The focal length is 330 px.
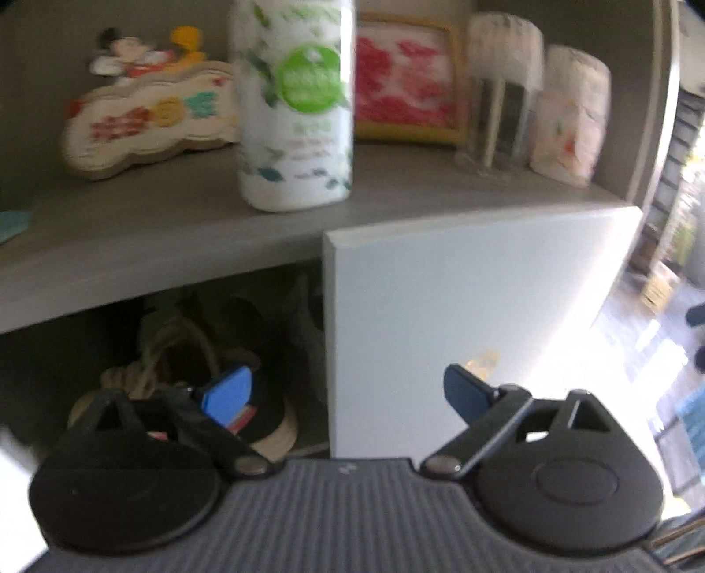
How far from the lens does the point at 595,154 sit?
0.839 ft

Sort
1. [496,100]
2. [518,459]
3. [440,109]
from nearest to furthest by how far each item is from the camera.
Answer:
1. [518,459]
2. [496,100]
3. [440,109]

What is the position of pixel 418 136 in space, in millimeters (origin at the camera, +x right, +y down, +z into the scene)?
(72, -173, 320)

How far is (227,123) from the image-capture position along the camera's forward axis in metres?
0.29

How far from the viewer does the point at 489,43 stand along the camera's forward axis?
19.6cm

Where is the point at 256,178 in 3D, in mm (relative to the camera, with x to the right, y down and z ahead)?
(-52, -65, 168)

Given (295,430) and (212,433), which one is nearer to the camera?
(212,433)

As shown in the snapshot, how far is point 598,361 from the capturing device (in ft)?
4.27

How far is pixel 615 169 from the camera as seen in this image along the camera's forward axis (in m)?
0.28

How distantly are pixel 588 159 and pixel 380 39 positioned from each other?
25.3cm

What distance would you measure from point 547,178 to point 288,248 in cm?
29.0

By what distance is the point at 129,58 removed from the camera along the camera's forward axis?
0.23 m

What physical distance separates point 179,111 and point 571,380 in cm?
163.1

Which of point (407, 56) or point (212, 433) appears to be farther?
point (407, 56)

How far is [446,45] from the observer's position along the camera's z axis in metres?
0.28

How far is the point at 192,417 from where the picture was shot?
78 mm

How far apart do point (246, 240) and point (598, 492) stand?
16.7 centimetres
